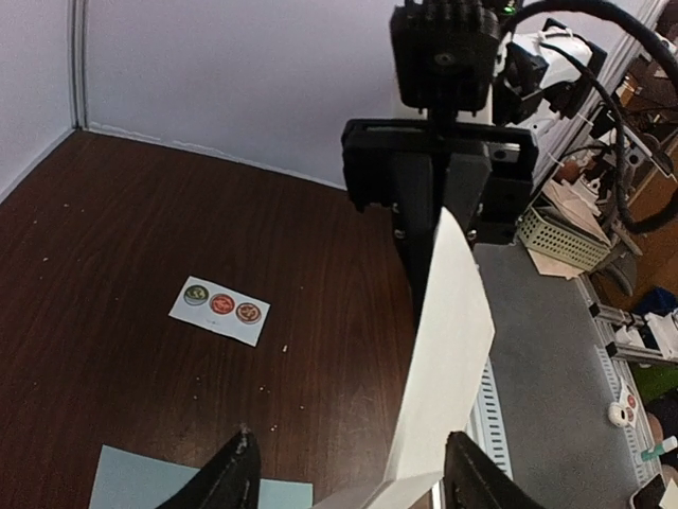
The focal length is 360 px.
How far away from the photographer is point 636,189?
7.199 ft

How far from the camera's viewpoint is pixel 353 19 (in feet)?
1.638

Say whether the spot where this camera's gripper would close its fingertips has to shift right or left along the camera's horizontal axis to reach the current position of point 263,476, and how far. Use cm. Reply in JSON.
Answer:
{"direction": "left", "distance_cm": 2.3}

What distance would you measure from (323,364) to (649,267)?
270.9cm

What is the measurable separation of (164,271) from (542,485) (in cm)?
59.8

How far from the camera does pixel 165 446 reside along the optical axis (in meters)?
0.295

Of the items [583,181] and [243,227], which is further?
[583,181]

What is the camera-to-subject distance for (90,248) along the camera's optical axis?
407 mm

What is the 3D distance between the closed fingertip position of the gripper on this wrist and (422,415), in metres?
0.039

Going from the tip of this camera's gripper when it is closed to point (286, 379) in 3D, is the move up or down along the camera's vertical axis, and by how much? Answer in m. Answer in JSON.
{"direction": "down", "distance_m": 0.078}

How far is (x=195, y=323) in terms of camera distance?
398 millimetres

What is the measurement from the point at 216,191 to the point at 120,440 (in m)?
0.415

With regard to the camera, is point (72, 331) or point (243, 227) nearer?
point (72, 331)

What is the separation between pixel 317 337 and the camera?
447 mm

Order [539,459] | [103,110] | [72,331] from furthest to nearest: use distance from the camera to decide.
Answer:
[103,110] → [539,459] → [72,331]

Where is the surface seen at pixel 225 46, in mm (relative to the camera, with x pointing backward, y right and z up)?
(-525, -218, 387)

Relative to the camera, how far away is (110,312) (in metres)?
0.364

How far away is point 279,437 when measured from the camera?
34.5cm

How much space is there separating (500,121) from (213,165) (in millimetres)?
520

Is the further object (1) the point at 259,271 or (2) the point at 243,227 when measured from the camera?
(2) the point at 243,227

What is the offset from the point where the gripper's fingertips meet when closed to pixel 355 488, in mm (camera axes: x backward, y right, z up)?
(-238, 7, -185)

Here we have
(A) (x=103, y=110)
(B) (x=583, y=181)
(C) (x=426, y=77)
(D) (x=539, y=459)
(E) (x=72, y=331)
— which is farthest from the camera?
(B) (x=583, y=181)

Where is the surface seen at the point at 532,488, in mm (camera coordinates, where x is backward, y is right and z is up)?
(-379, 252, -304)

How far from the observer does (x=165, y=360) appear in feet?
1.169

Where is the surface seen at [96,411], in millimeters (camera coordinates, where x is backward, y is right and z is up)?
(-286, -261, -152)

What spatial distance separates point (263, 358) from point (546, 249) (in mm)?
697

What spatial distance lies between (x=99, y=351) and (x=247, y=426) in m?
0.190
